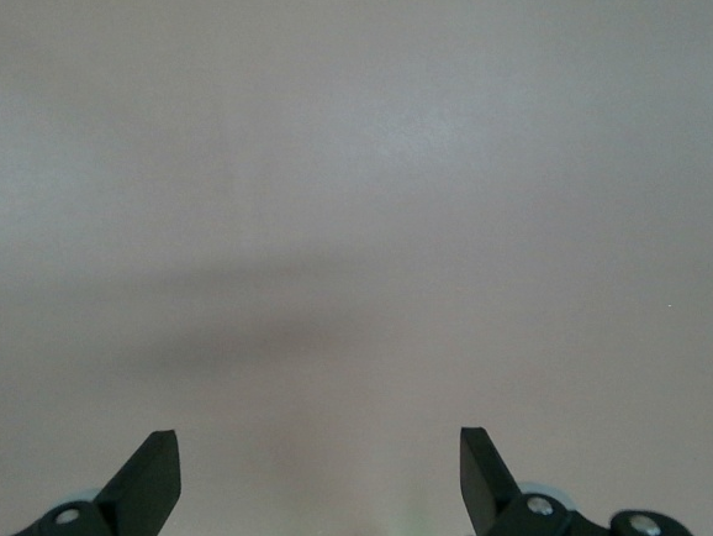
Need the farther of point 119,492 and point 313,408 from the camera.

point 313,408

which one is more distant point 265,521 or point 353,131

point 265,521

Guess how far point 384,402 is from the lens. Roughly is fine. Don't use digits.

sixty-seven centimetres

